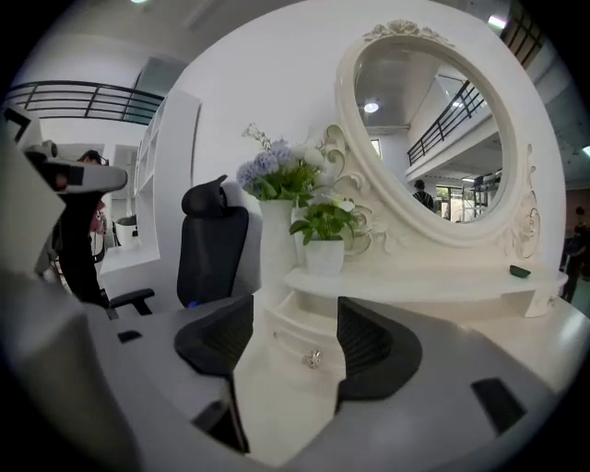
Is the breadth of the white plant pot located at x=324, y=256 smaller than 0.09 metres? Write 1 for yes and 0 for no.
1
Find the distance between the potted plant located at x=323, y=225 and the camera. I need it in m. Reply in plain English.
The camera is separated from the potted plant located at x=323, y=225 by 0.218 metres.
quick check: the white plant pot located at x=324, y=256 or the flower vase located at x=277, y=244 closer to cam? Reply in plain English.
From the camera's viewpoint, the closer of the white plant pot located at x=324, y=256 and the flower vase located at x=277, y=244 is the white plant pot.
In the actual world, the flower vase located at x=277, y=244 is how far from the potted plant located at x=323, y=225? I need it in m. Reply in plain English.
Measured in 3D, the distance from the flower vase located at x=277, y=244 to the potted plant located at x=323, y=225 is 0.113 metres.
